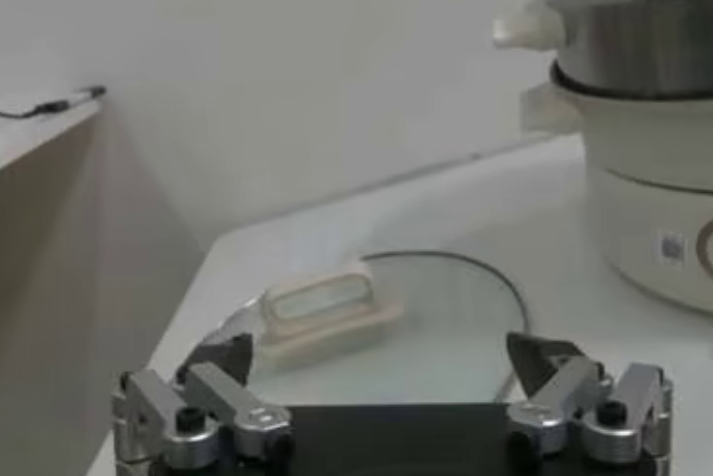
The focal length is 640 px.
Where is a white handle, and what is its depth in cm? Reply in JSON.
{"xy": [532, 28], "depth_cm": 40.7}
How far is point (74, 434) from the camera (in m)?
0.951
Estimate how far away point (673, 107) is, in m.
0.332
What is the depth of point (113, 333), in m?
0.885
